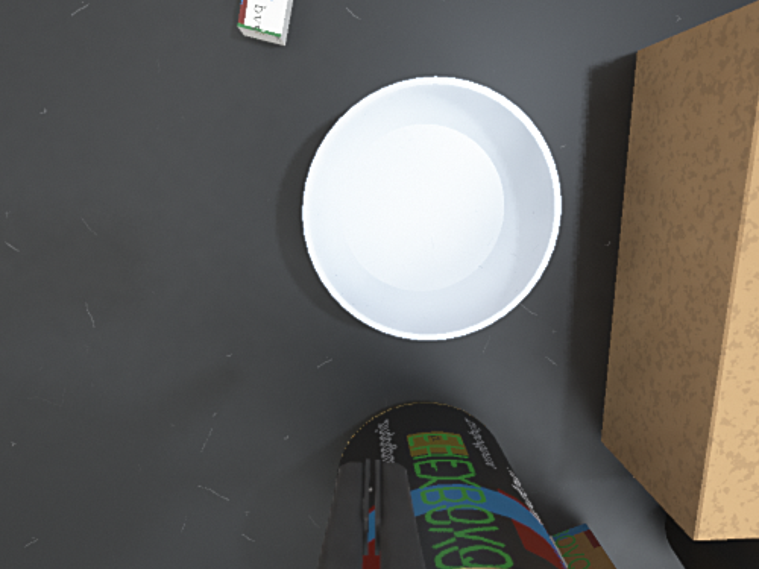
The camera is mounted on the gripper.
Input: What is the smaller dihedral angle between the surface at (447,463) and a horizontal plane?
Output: 90 deg.
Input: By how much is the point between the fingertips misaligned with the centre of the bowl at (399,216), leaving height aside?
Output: 4.5 centimetres.
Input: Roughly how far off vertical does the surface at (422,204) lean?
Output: 90 deg.
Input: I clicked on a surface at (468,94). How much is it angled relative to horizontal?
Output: 80 deg.
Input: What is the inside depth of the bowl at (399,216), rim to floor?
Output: 2.6 centimetres.
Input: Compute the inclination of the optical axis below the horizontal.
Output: 78 deg.
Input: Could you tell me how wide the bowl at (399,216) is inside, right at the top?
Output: 8.1 centimetres.
